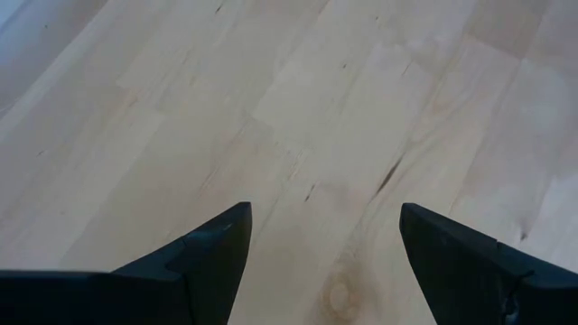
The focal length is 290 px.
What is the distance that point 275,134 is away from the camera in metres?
0.192

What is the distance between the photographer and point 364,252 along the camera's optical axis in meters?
0.175

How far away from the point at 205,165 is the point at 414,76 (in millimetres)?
154

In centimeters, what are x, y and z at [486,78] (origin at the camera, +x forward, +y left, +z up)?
(20.1, -13.5, 6.1)

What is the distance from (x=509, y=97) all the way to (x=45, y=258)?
316 mm

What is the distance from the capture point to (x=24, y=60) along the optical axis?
20.6cm

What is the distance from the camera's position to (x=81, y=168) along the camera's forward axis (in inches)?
7.38

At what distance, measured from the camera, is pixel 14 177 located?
0.611 feet

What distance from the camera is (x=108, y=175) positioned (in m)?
0.186

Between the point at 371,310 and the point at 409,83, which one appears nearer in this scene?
the point at 371,310

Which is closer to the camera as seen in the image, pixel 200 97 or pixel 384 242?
pixel 384 242

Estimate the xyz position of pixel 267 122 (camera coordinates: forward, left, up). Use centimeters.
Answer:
(19.4, 1.6, 2.9)

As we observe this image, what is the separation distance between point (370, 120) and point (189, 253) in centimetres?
15.8

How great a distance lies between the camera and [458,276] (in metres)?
0.068

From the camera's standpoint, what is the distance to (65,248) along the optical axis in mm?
176

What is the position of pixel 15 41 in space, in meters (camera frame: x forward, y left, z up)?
(0.209, 0.199, 0.089)

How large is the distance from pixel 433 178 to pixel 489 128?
53 millimetres

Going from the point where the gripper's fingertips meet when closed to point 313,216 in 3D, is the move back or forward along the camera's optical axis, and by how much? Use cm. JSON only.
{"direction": "forward", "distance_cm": 7.0}

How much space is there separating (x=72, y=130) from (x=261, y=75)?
132mm

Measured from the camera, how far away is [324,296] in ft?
0.554

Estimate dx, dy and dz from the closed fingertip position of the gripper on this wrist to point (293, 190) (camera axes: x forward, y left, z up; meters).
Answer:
(0.074, 0.009, 0.003)

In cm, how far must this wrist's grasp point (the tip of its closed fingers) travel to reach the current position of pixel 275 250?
7.6

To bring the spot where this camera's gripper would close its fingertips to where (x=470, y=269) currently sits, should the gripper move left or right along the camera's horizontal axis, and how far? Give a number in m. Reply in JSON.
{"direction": "right", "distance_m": 0.030}
